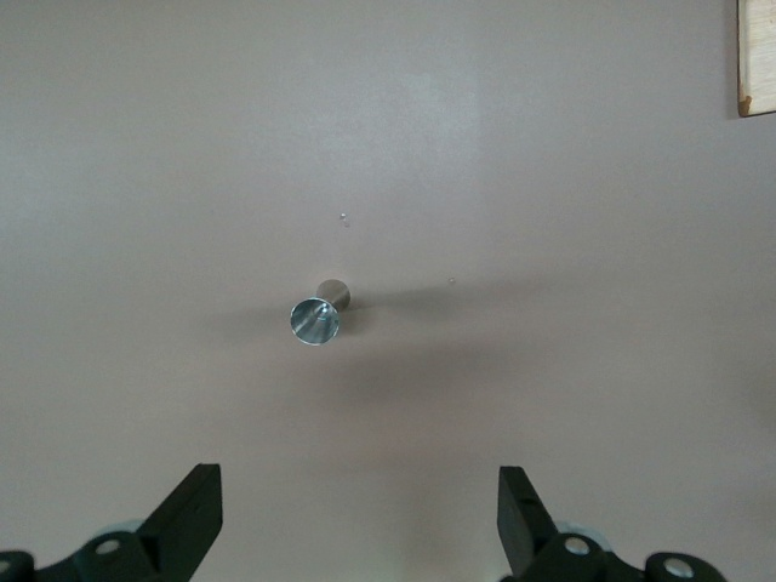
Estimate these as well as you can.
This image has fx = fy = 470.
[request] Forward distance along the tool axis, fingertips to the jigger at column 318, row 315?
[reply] 0.297 meters
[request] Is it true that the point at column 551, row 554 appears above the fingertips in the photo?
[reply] no
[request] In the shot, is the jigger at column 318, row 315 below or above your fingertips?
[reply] above
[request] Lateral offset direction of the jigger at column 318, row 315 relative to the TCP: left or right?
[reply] left
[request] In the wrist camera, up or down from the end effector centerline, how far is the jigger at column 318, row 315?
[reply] up: 0.017 meters
